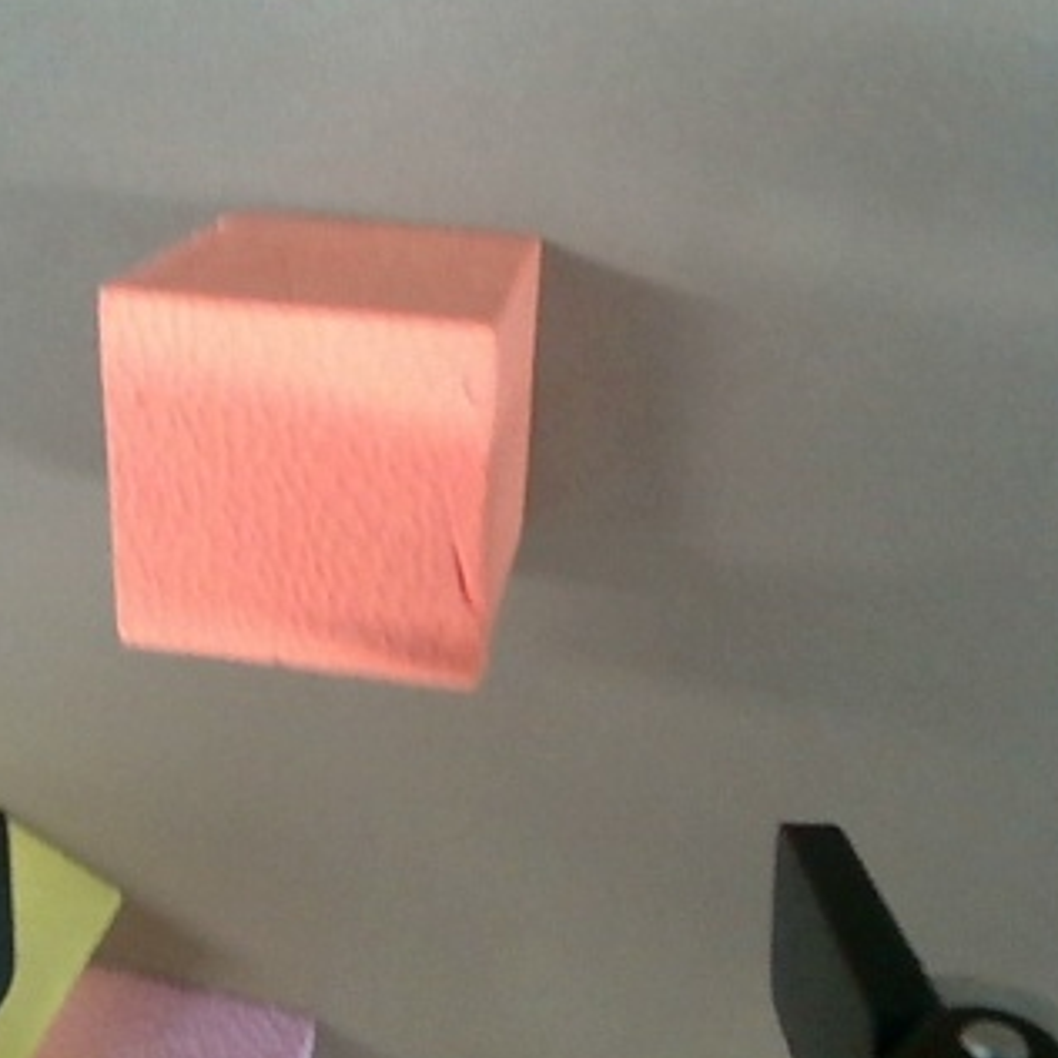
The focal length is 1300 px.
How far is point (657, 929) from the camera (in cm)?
28.9
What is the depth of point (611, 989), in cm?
29.7
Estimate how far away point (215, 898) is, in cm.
30.5
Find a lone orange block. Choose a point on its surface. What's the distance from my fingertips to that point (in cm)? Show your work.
Where the fingertips would meet: pixel (394, 890), depth: about 16.4 cm
Lone orange block: pixel (316, 446), depth: about 19.4 cm
Ahead = object depth - fingertip depth = 19.4 - 16.4 = 3.0 cm
Right of the fingertips: about -1.3 cm
Down from the fingertips: about -5.5 cm
Total distance = sqrt(ahead^2 + right^2 + down^2) = sqrt(3.0^2 + (-1.3)^2 + (-5.5)^2) = 6.4 cm
